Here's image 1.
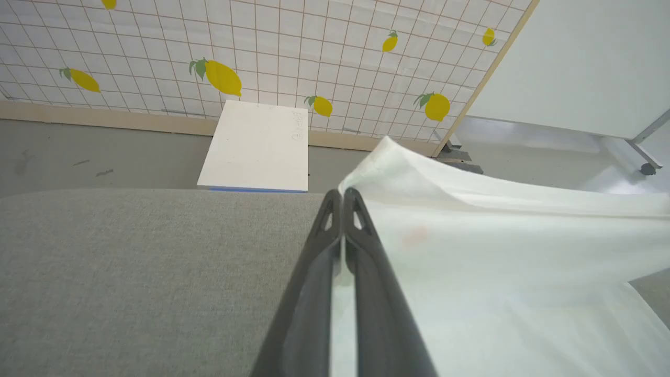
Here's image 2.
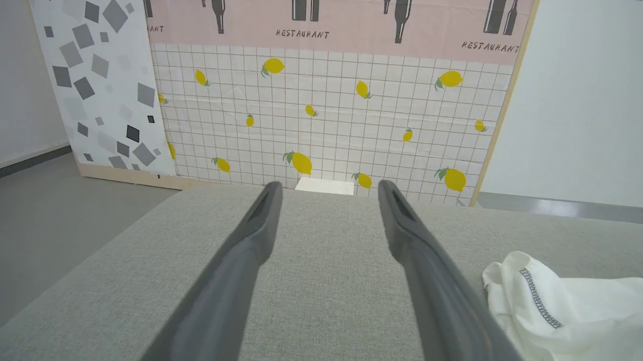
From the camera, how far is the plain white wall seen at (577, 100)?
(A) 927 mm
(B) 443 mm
A
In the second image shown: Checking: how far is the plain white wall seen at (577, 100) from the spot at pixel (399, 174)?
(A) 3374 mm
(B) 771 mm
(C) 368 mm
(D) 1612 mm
B
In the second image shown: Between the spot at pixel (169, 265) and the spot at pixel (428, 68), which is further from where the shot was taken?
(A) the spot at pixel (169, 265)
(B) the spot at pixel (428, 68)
B
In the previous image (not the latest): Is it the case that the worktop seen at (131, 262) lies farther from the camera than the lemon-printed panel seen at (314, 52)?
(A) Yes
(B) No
B
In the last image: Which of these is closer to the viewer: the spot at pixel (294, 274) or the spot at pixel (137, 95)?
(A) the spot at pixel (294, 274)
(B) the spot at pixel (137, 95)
A
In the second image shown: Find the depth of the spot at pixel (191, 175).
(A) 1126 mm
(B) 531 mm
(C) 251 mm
A
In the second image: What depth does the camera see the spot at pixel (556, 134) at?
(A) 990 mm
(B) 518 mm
A
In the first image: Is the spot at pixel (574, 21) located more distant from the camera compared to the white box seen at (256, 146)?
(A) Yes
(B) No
A
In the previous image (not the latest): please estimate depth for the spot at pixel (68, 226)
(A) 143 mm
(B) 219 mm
B
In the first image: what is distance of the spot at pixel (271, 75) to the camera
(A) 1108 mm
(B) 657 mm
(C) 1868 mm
B
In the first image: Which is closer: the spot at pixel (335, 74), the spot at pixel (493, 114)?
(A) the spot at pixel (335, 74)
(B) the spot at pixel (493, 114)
A
